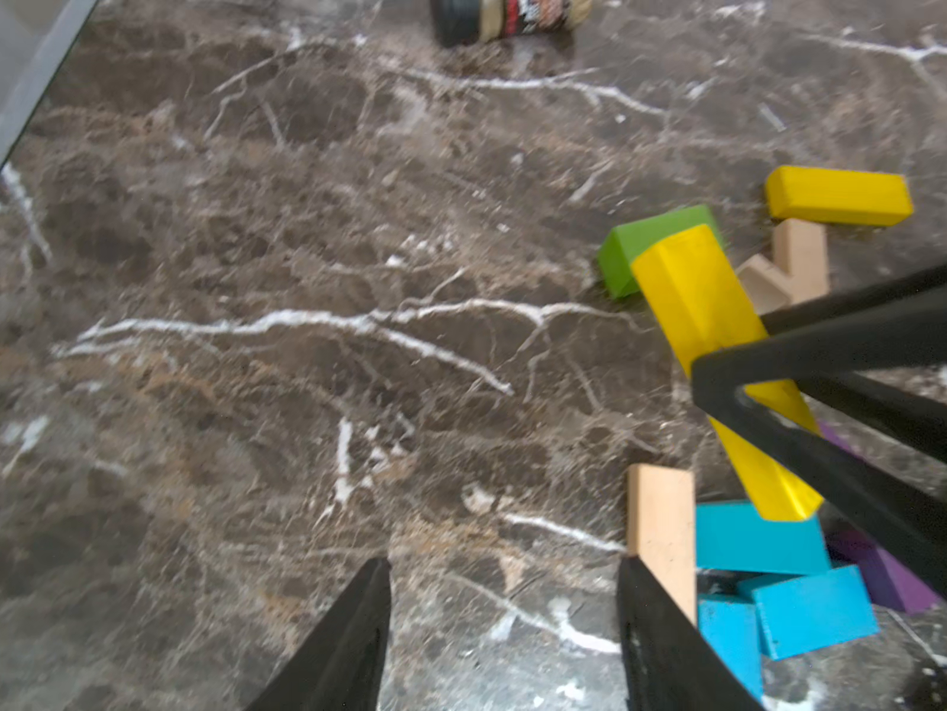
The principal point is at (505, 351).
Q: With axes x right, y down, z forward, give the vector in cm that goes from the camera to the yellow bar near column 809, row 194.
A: (20.1, -9.8, 26.0)
